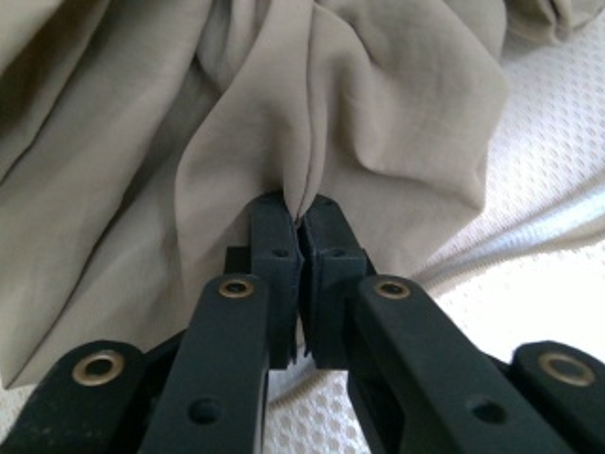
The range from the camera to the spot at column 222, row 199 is 3.4 inches.
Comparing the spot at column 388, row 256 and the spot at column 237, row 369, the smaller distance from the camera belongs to the spot at column 237, row 369.
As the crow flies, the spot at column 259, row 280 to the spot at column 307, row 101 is 1.5 inches.
